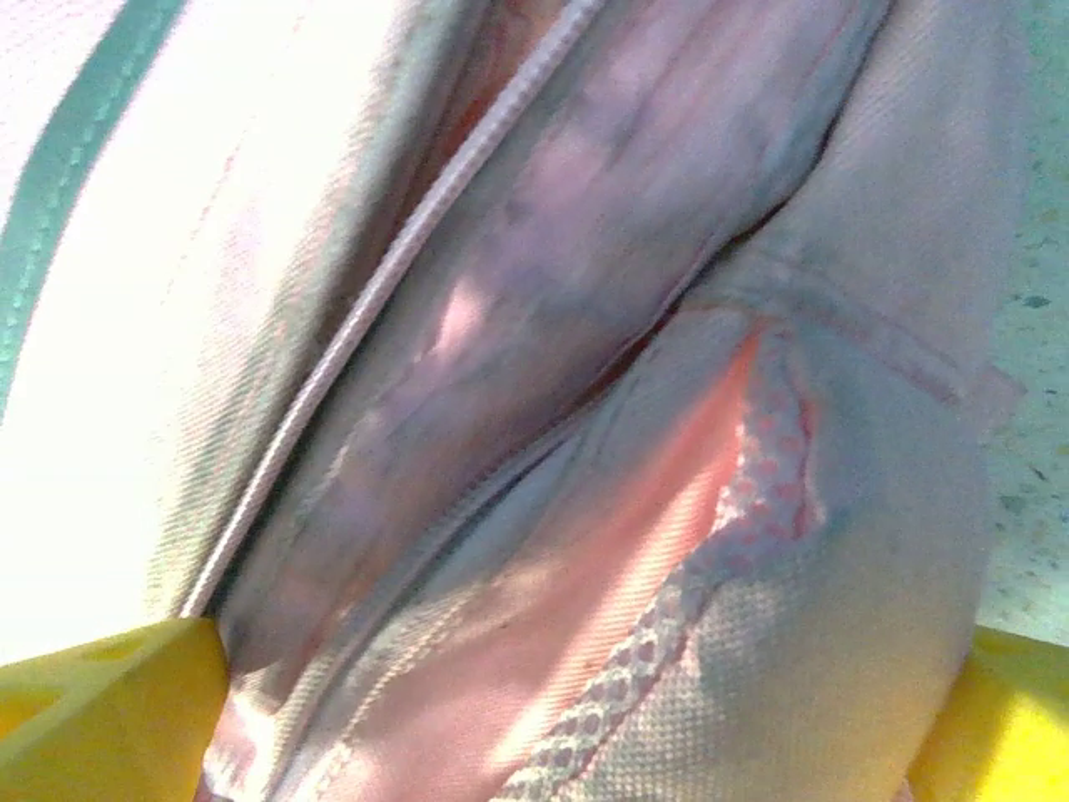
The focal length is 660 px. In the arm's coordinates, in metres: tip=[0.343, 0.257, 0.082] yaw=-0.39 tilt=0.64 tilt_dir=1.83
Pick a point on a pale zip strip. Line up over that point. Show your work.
Pale zip strip: pixel (418, 234)
Spot straight below the gripper: (546, 650)
Gap right in the image ≈ -0.008 m
Gap up in the image ≈ 0.056 m
Image right, in the arm's axes = (cos(yaw), sin(yaw)) = (cos(-0.39), sin(-0.39)) = (0.925, -0.380)
Image up, in the arm's axes = (-sin(yaw), cos(yaw)) = (0.380, 0.925)
Move = gap right · image right + gap up · image up = -0.008 · (0.925, -0.380) + 0.056 · (0.380, 0.925) = (0.014, 0.055) m
New position = tip + move = (0.343, 0.257) + (0.014, 0.055) = (0.357, 0.312) m
Length of the move = √(0.014² + 0.055²) = 0.057 m
Lined up to begin with (within 0.02 m)? 0.057 ≥ 0.02, so no
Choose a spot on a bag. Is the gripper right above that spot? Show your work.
Bag: pixel (543, 413)
Spot straight below the gripper: (546, 650)
Gap right in the image ≈ 0.002 m
Gap up in the image ≈ 0.033 m
Image right, in the arm's axes = (cos(yaw), sin(yaw)) = (cos(-0.39), sin(-0.39)) = (0.925, -0.380)
Image up, in the arm's axes = (-sin(yaw), cos(yaw)) = (0.380, 0.925)
Move = gap right · image right + gap up · image up = 0.002 · (0.925, -0.380) + 0.033 · (0.380, 0.925) = (0.014, 0.030) m
New position = tip + move = (0.343, 0.257) + (0.014, 0.030) = (0.357, 0.287) m
Length of the move = √(0.014² + 0.030²) = 0.033 m
Lined up (within 0.02 m)? 0.033 ≥ 0.02, so no
